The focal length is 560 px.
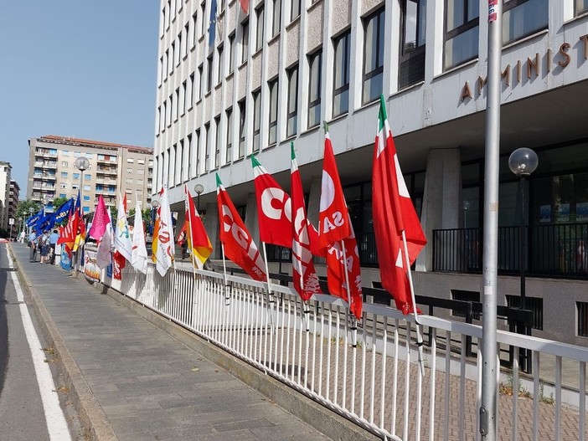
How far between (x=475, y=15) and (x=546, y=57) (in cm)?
249

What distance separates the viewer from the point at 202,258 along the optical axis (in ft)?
29.4

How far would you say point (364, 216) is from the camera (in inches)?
778

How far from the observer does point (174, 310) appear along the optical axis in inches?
390

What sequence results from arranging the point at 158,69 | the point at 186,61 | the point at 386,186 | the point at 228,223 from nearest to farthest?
1. the point at 386,186
2. the point at 228,223
3. the point at 186,61
4. the point at 158,69

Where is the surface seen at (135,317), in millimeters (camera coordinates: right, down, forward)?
(-3344, 2047, 11883)

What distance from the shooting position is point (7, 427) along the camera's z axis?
17.4 ft

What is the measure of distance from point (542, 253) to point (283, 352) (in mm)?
7552

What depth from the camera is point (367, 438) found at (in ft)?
13.8

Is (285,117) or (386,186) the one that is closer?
(386,186)

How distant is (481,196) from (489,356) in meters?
12.2

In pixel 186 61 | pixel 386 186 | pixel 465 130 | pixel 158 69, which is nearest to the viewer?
pixel 386 186

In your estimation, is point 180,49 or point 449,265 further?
point 180,49

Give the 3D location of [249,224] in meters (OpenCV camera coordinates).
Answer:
(-2.02, 0.19, 25.47)

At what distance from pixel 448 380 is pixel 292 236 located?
2.44m

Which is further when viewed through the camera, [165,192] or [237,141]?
[237,141]

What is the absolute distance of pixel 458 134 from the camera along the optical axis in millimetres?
12367

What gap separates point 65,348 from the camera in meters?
8.31

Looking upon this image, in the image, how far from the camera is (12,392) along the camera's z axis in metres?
6.56

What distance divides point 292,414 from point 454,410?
4.91 feet

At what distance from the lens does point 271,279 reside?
761cm

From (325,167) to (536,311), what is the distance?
25.1ft

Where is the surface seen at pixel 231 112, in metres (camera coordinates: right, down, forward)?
(-2.78, -4.81, 25.12)
